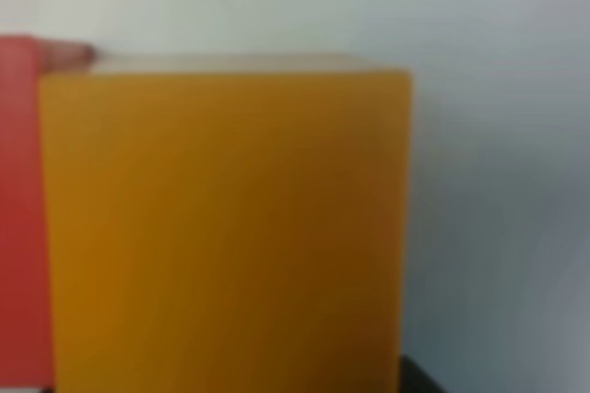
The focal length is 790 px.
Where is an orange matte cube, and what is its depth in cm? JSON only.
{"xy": [224, 192], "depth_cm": 8.3}
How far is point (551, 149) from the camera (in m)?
0.131
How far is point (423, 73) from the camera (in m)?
0.127
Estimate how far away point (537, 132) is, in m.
0.130
